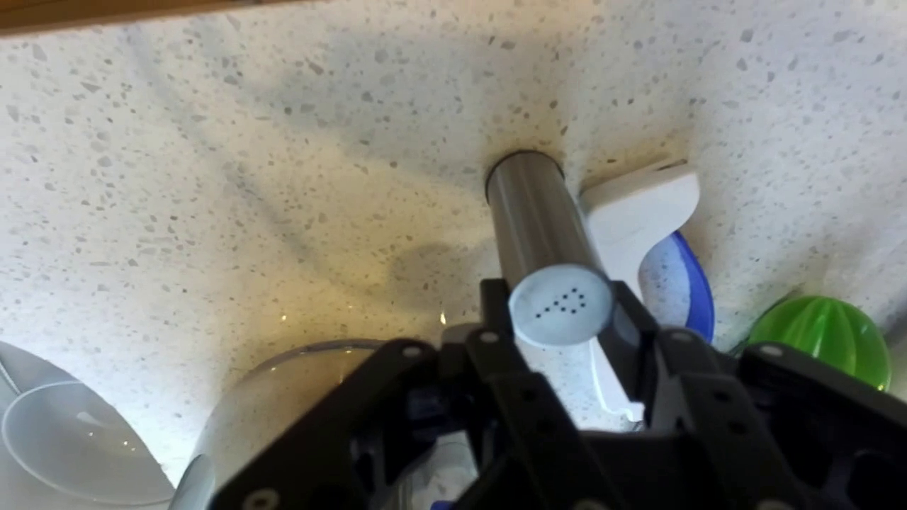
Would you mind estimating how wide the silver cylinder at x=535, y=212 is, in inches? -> 1.1 in
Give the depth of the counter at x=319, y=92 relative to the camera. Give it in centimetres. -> 19.5 cm
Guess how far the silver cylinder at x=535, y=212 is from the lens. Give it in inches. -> 6.8 in
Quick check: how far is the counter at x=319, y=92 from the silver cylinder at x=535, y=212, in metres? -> 0.094 m
